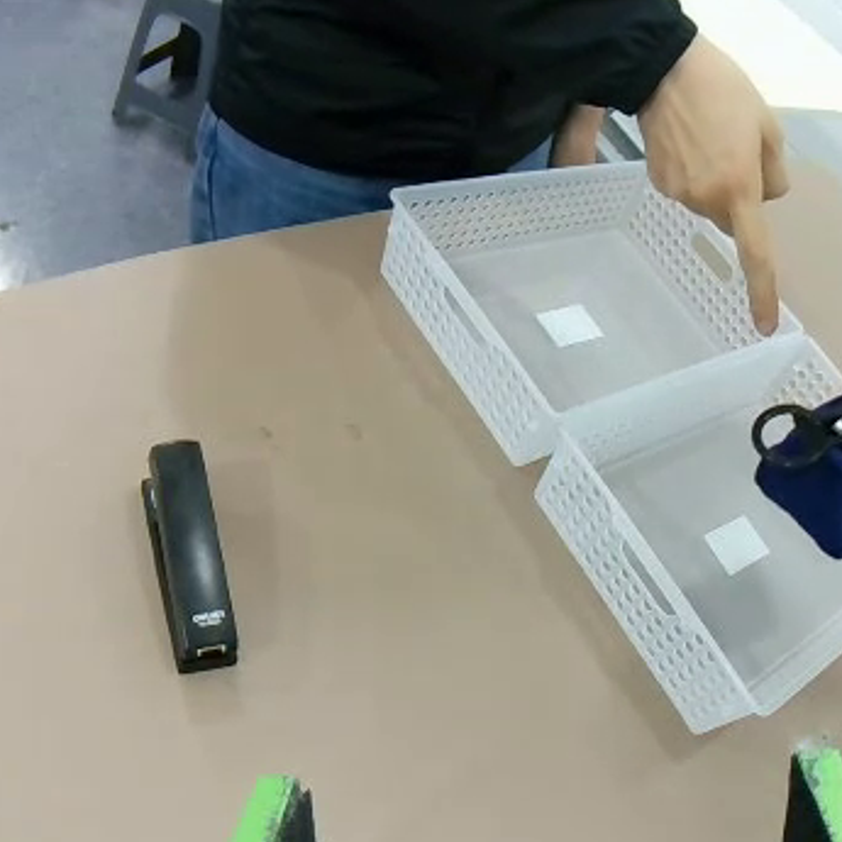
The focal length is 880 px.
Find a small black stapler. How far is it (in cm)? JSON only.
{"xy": [179, 508], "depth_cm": 42.6}
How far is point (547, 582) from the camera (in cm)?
55.6
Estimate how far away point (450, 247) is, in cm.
66.7
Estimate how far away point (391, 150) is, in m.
0.67
